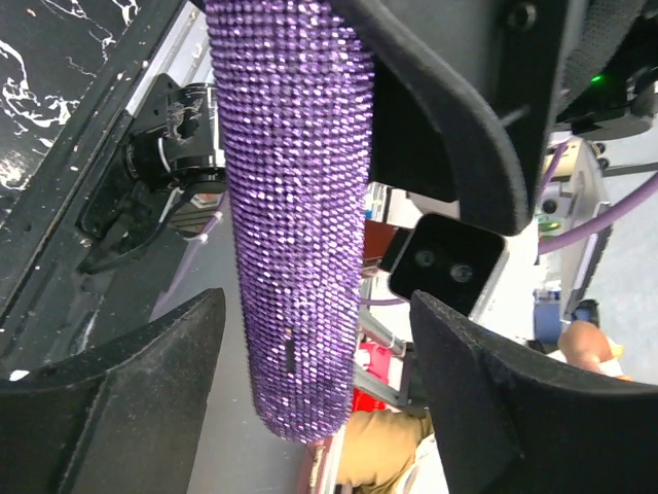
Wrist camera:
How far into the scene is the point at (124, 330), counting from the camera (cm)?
Estimated at 39.1 centimetres.

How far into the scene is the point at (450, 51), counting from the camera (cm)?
Estimated at 9.8 centimetres.

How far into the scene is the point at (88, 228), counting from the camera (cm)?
Estimated at 36.4 centimetres.

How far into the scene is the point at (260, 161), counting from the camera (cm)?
Estimated at 9.6 centimetres.

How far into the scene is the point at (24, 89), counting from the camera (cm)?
Estimated at 32.9 centimetres.

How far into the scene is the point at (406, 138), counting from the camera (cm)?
Estimated at 12.9 centimetres.

